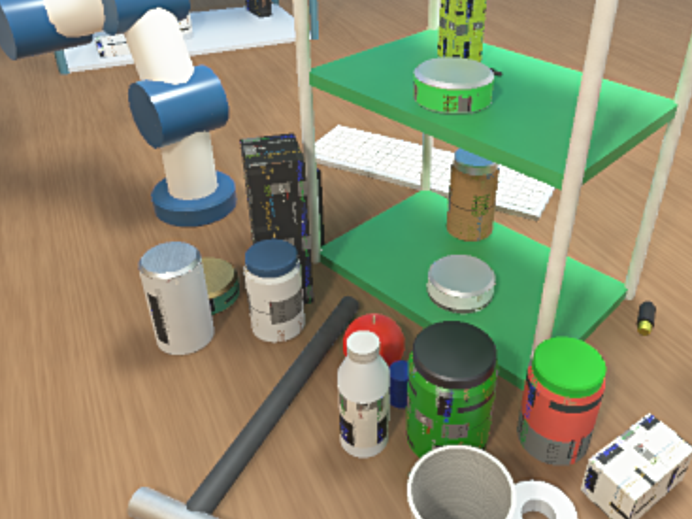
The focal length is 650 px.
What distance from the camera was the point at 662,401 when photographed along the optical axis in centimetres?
71.3

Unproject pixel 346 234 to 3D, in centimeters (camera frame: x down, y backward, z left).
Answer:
(-3.7, -95.7, -0.2)

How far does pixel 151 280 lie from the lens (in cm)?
72.9

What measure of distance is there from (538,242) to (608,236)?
12.4 centimetres

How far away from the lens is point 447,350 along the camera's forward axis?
24.11 inches

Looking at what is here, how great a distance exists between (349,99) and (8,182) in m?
0.69

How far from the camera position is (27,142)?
4.088 feet

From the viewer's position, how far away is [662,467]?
0.59 metres

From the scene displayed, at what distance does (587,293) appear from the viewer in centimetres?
83.6

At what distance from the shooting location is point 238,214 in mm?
1038

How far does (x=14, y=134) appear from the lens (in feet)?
4.17

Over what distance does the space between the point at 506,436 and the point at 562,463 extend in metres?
0.06

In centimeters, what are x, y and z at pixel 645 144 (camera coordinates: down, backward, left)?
(-22.1, -119.9, -57.8)

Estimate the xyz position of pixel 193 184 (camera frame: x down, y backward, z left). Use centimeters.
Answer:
(-11.4, -99.3, 22.4)

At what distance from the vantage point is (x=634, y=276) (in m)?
0.82
